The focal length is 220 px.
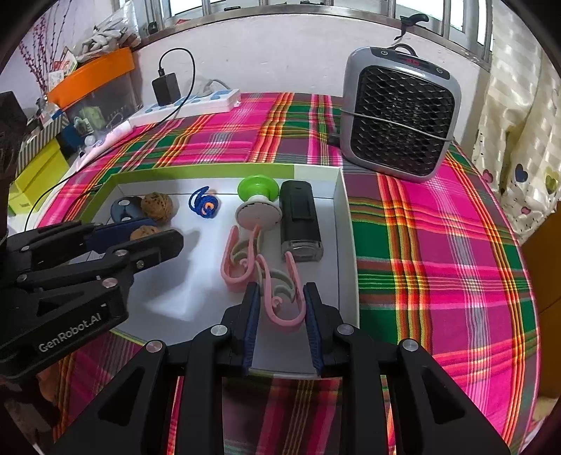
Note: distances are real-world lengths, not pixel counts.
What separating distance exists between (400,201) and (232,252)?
0.16m

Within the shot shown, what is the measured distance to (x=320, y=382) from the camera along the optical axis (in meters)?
0.10

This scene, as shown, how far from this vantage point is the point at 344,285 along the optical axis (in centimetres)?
12.4

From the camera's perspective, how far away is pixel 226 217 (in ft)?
0.58

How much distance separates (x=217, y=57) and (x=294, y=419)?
0.62 m

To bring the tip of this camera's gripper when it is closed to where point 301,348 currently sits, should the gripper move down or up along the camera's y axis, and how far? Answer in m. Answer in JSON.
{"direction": "down", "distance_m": 0.032}

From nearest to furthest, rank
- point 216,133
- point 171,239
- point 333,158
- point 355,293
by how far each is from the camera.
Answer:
point 355,293 → point 171,239 → point 333,158 → point 216,133

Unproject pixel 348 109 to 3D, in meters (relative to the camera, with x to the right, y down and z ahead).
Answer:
(0.065, -0.117, 0.170)

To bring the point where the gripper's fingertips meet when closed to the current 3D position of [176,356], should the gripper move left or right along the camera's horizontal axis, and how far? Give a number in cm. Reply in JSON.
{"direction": "left", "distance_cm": 4.0}

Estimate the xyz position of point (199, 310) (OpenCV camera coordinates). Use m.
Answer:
(-0.054, 0.051, 0.132)

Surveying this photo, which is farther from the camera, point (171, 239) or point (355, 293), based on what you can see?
point (171, 239)

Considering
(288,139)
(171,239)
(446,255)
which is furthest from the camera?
(288,139)

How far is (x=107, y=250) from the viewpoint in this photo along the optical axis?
0.09 meters

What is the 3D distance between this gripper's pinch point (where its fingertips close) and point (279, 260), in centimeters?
2.9

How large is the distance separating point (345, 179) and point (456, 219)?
0.432 ft

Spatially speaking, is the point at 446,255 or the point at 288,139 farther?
the point at 288,139

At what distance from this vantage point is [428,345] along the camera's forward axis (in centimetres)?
10.6

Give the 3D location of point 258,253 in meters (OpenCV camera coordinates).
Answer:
(-0.014, 0.012, 0.140)

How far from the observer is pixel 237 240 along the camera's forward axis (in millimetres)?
148

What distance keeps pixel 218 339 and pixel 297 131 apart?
0.27 meters

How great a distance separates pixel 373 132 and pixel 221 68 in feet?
1.45

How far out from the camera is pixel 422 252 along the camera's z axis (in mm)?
151

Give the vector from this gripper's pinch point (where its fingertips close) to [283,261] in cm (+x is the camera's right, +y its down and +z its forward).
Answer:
(0.2, -1.8, 2.1)

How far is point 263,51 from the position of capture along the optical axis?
353 millimetres

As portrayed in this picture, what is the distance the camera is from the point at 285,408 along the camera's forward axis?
0.09 m

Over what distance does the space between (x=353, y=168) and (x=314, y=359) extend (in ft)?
0.64
